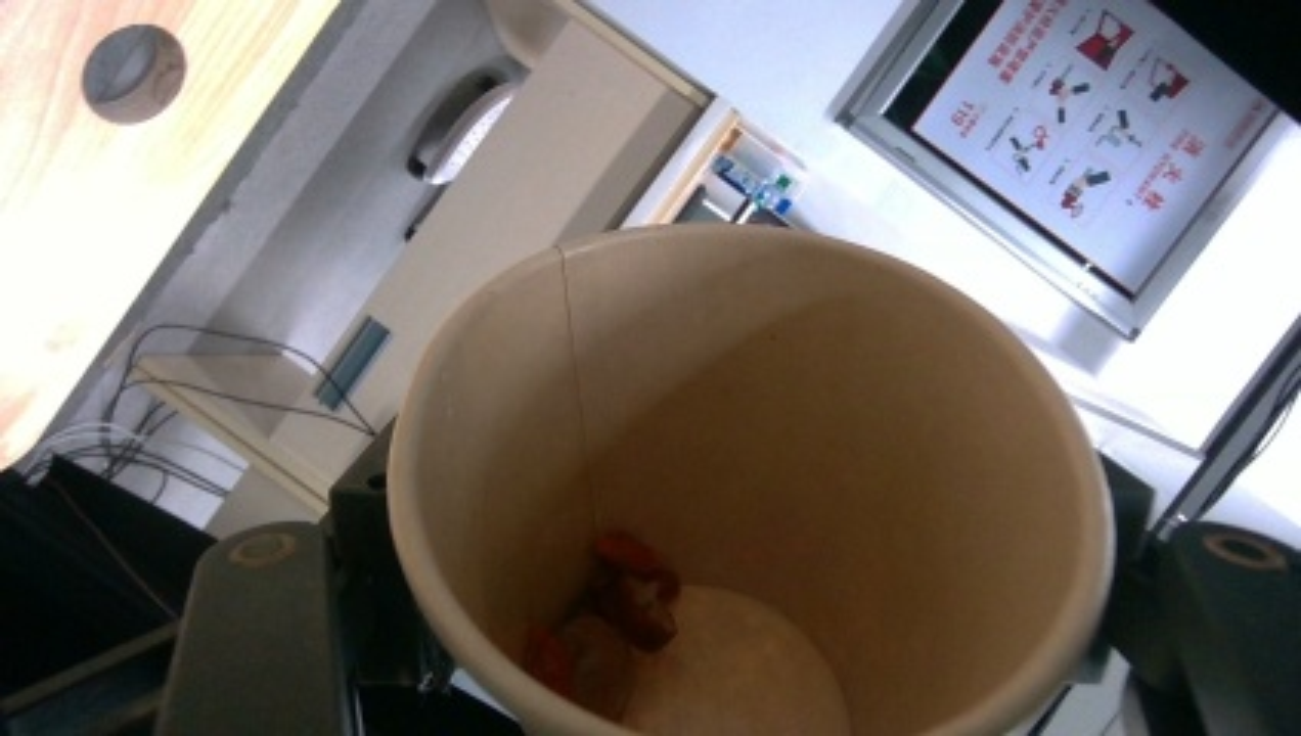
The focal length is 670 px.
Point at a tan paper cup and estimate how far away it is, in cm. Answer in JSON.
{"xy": [725, 391], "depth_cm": 12.2}
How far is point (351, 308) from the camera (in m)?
2.159
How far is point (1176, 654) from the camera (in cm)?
6.3
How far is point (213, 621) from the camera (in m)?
0.057
